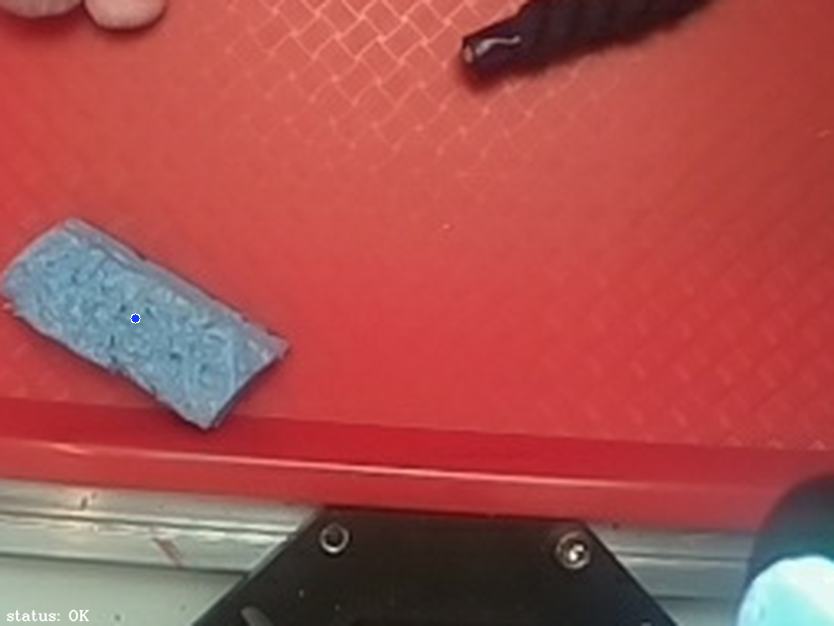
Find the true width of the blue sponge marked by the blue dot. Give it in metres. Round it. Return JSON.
{"answer_m": 0.03}
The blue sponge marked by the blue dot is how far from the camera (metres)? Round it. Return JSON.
{"answer_m": 0.28}
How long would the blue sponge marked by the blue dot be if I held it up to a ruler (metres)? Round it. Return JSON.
{"answer_m": 0.07}
